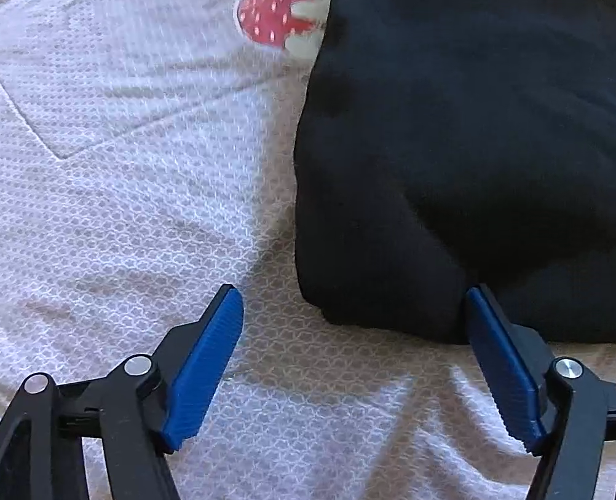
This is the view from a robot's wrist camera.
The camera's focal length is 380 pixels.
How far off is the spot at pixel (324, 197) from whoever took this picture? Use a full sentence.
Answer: Seen from the camera, the spot at pixel (324, 197) lies at a depth of 0.115 meters.
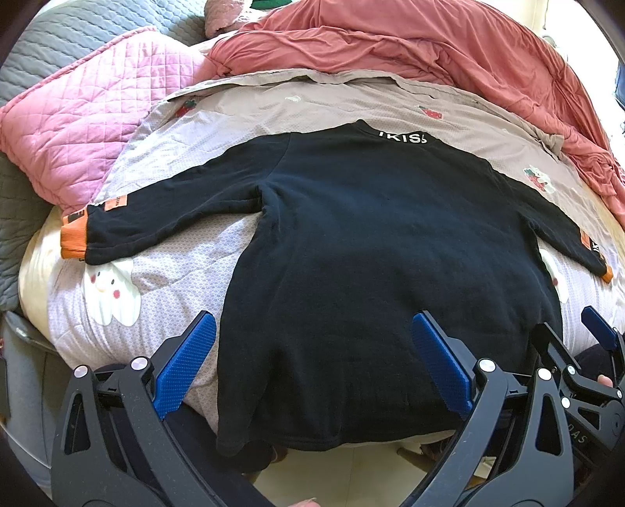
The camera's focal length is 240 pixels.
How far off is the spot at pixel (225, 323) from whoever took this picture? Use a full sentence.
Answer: Seen from the camera, the spot at pixel (225, 323) lies at a depth of 0.179 meters.
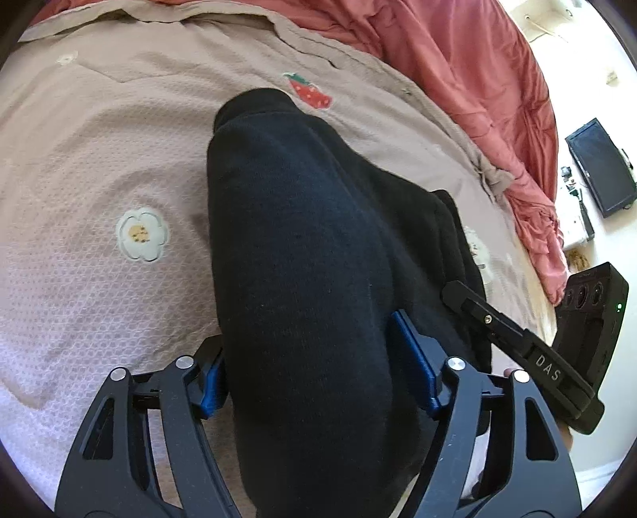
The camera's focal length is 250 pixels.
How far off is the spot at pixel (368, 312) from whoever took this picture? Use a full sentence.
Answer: Seen from the camera, the spot at pixel (368, 312) lies at a depth of 0.092 meters.
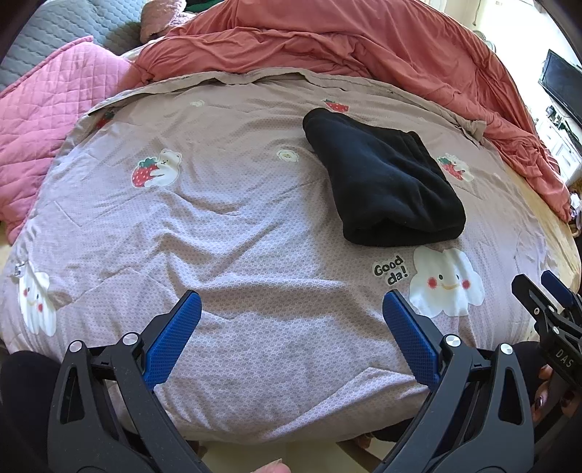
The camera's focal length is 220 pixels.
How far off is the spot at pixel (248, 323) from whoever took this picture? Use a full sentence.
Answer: Seen from the camera, the spot at pixel (248, 323) lies at a depth of 0.189 meters.
